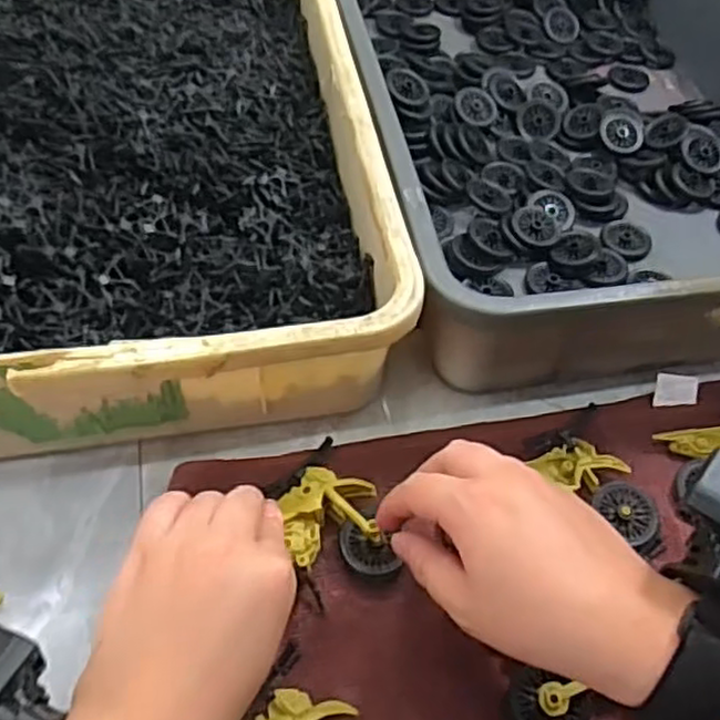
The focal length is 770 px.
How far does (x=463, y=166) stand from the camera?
1.941 feet

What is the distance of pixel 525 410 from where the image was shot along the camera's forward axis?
1.560ft

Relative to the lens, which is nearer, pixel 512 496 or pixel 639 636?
pixel 639 636

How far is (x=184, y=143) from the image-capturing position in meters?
0.52

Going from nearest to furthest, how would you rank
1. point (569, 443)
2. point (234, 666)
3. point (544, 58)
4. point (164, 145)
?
point (234, 666)
point (569, 443)
point (164, 145)
point (544, 58)

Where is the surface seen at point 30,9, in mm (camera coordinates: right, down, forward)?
(-246, -264, 592)

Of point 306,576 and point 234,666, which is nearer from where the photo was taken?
point 234,666

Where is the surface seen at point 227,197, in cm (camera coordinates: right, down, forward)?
(-8.6, -10.7, 51.2)

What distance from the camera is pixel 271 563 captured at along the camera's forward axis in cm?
32.2

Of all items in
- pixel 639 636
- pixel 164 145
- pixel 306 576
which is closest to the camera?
pixel 639 636

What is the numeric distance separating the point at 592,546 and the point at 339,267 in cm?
23.6

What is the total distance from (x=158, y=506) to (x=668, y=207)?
0.47 meters

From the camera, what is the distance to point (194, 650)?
299mm

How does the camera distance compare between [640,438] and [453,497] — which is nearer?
[453,497]

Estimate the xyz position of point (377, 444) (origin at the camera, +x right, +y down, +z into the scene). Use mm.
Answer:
(11, 49, 454)

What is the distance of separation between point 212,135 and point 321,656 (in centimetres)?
34.2

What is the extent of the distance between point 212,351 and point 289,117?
0.26 metres

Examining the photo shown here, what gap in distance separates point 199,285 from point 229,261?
23mm

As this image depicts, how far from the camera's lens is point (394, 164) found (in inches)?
18.36

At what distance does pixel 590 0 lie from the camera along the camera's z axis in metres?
0.75

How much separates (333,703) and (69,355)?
0.20 m

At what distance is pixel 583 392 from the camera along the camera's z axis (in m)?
0.49

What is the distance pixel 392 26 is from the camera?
72.4 cm
